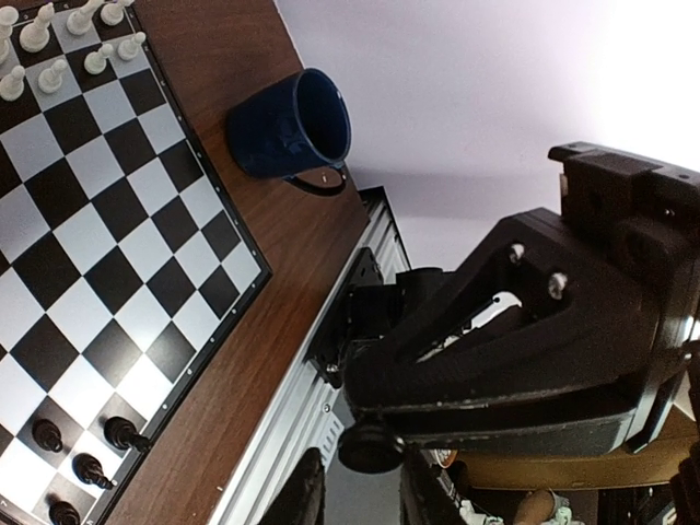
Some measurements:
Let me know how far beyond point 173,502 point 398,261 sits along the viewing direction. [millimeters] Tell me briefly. 407mm, approximately.
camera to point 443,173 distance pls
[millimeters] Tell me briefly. About 526mm from the camera.
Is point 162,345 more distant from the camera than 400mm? no
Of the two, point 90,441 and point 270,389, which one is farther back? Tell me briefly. Point 270,389 is more distant.
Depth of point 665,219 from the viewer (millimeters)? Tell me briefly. 69mm from the camera.
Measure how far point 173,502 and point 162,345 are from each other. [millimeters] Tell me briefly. That's roughly 123mm.
